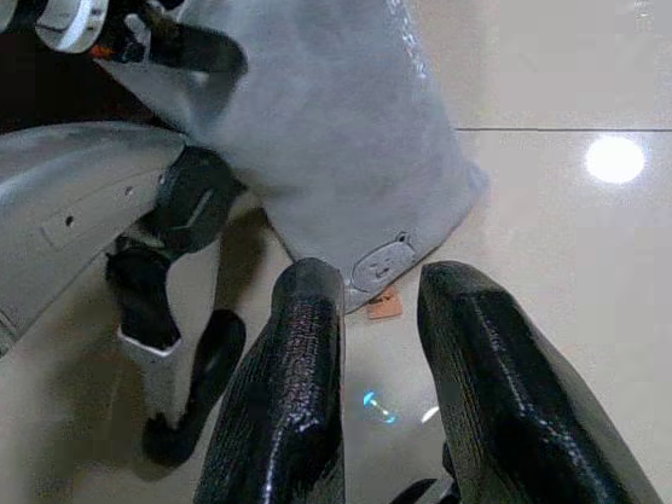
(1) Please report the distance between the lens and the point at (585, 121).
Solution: 25 in or so.
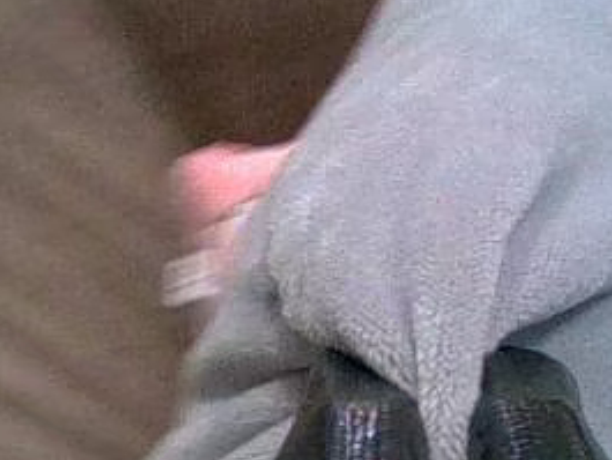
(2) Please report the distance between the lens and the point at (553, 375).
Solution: 3 in or so.
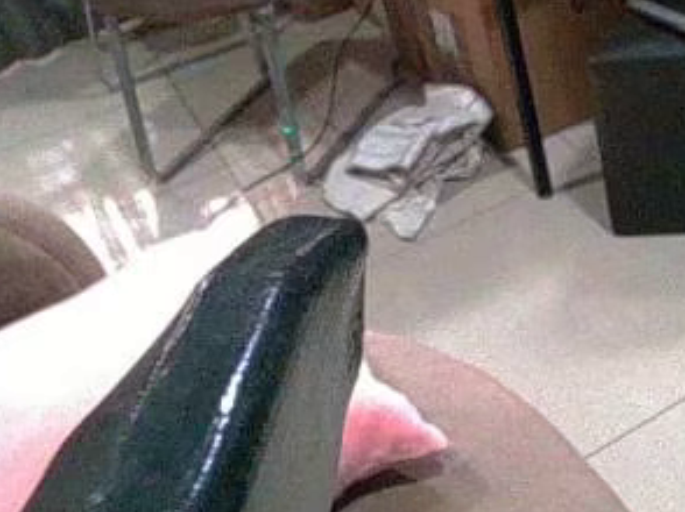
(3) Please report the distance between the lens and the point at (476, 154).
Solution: 61 in or so.
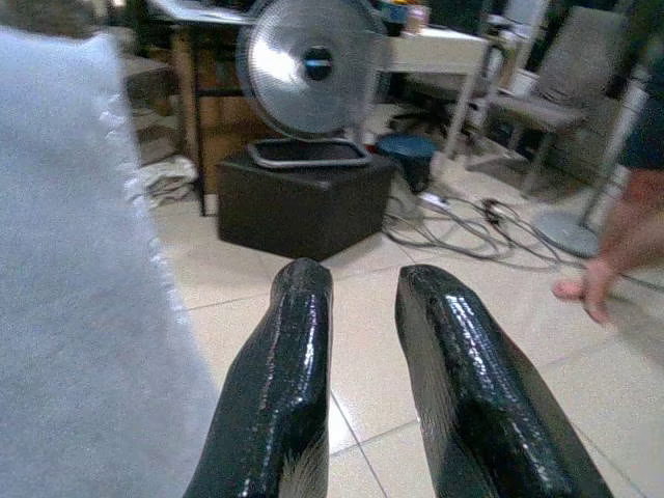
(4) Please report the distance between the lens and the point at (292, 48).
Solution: 46 in or so.
